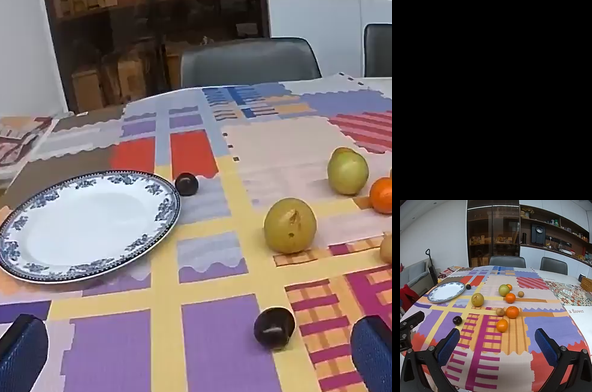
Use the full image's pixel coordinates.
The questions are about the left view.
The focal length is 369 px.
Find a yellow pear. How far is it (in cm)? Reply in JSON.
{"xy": [290, 225], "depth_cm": 30.6}
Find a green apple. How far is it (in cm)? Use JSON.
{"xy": [347, 171], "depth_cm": 37.7}
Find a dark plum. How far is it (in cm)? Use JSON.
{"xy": [274, 327], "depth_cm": 23.6}
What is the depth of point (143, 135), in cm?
63.8
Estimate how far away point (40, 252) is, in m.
0.369
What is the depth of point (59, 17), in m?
1.250
